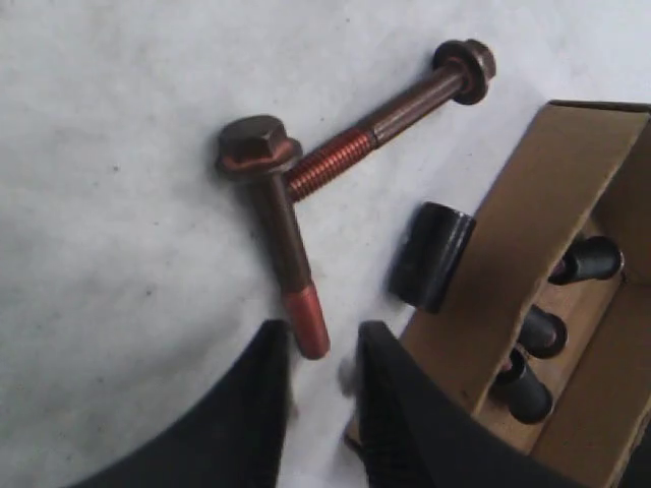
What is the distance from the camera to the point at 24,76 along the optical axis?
9.2 centimetres

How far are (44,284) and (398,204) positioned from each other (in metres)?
0.100

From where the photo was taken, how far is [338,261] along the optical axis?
0.150 metres

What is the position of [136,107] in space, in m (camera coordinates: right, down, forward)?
(-0.040, -0.024, 0.105)

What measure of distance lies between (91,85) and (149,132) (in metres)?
0.014

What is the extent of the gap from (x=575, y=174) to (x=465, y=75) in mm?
55

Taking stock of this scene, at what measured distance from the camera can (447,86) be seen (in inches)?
5.63

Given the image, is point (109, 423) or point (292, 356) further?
point (292, 356)

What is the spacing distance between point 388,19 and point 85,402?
12.3cm

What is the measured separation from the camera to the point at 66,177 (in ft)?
0.330

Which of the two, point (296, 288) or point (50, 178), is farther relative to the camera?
point (296, 288)

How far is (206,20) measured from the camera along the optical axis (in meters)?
0.109

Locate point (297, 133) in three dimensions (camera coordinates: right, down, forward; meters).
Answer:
(-0.007, -0.023, 0.130)

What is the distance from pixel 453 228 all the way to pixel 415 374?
74 millimetres

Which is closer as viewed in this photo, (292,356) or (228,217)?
(228,217)

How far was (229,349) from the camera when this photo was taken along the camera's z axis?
135 millimetres

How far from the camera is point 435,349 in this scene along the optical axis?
0.166 metres

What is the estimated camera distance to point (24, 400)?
4.20 inches

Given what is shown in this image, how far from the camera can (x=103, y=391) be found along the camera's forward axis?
117 millimetres

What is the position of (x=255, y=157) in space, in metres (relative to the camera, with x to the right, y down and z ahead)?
(-0.015, -0.014, 0.108)

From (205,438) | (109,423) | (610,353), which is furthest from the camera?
(610,353)

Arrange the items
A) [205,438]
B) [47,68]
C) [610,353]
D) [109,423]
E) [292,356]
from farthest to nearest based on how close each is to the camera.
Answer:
[610,353], [292,356], [109,423], [47,68], [205,438]

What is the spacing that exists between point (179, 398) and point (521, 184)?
132 millimetres
